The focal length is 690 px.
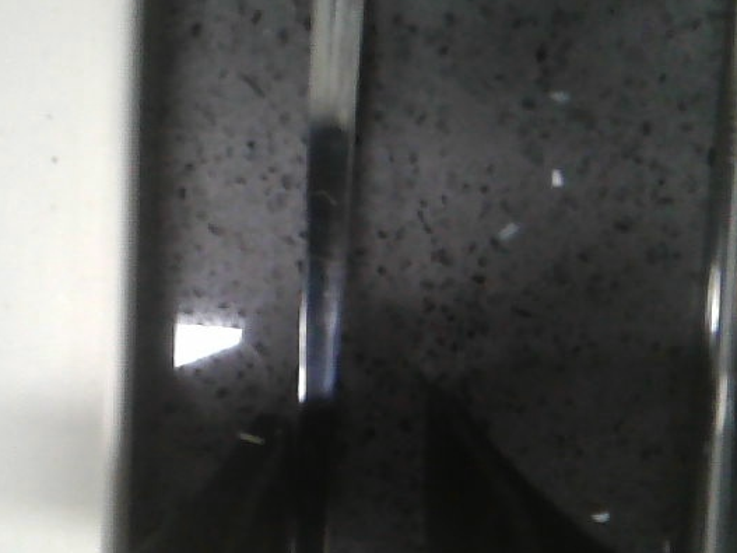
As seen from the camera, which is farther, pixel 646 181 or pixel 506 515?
pixel 646 181

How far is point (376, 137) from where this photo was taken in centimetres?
12.1

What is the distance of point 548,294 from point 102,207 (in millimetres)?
80

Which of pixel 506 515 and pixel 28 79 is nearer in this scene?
pixel 506 515

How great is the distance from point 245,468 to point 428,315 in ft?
0.153

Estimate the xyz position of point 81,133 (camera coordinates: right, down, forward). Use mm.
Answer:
(-50, -25, 118)

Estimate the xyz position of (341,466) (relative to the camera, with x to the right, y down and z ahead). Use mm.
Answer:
(-5, 35, 128)

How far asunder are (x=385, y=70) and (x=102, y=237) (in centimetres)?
5.7

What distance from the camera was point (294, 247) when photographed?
0.406 ft

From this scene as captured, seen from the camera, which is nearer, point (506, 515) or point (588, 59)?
point (506, 515)

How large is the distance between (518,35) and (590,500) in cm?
8.4

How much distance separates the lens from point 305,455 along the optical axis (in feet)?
0.417

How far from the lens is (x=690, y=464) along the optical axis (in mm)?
128

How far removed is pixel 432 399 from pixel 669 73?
0.230 ft

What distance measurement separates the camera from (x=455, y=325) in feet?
0.411

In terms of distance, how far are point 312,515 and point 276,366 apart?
0.029 metres

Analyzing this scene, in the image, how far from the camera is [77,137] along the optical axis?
0.389 ft

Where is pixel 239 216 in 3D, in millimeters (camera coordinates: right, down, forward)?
(-23, -11, 123)

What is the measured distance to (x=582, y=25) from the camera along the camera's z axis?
0.119 metres

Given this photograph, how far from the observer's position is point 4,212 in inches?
4.75

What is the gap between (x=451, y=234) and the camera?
0.124 meters
